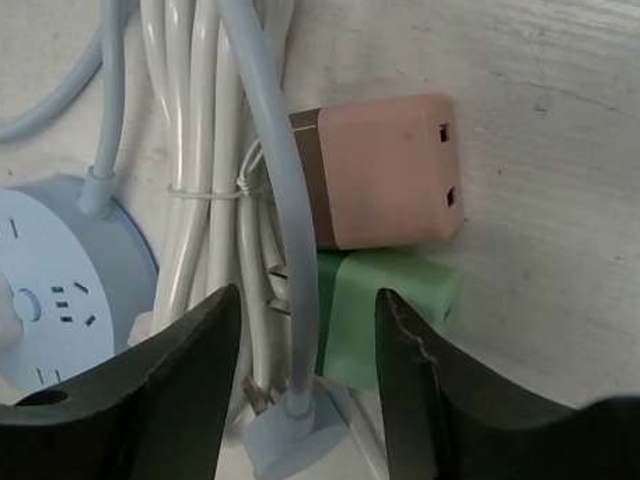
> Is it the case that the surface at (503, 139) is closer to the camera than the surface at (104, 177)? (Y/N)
Y
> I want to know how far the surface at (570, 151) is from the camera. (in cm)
~14.8 centimetres
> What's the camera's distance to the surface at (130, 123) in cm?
~21.8 centimetres
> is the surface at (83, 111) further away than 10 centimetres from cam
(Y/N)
Y
